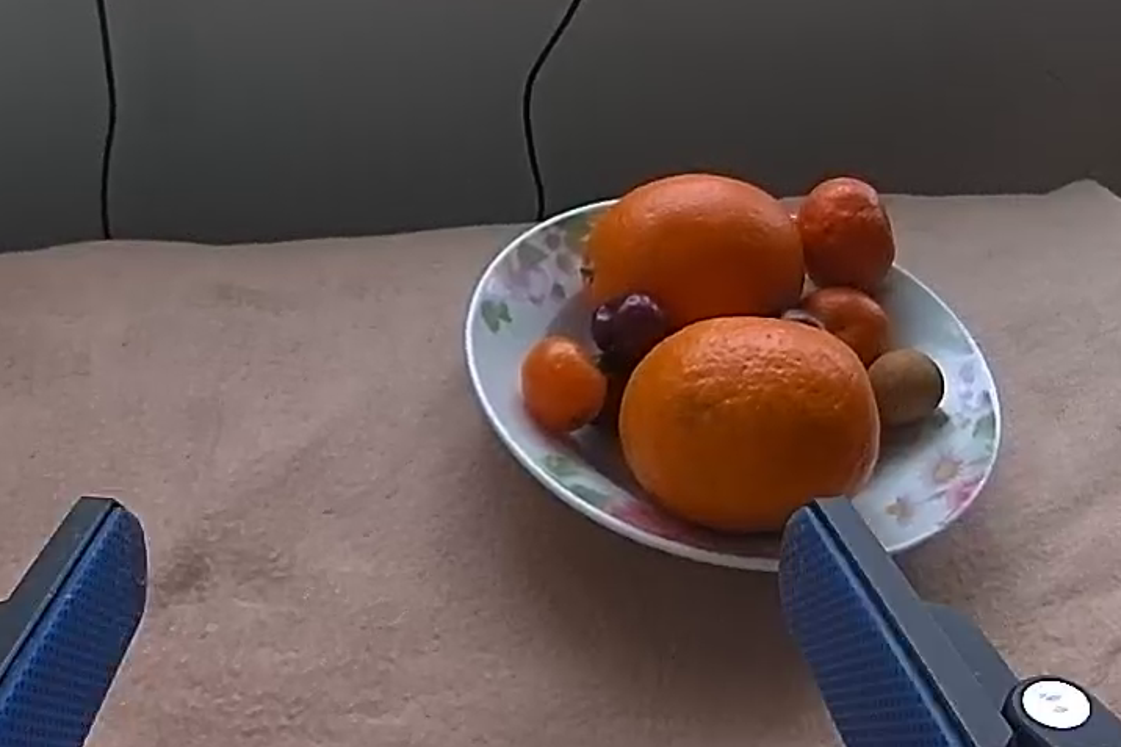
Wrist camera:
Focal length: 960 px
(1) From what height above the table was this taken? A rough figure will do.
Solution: 22 centimetres.
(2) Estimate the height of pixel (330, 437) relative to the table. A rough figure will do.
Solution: 0 centimetres.
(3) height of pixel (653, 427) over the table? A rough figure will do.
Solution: 5 centimetres.
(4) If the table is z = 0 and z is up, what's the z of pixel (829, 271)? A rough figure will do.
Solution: 4 centimetres.
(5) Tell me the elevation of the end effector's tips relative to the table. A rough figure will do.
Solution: 12 centimetres.
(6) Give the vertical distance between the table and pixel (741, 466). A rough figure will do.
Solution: 5 centimetres.
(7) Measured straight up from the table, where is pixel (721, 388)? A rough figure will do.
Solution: 6 centimetres.
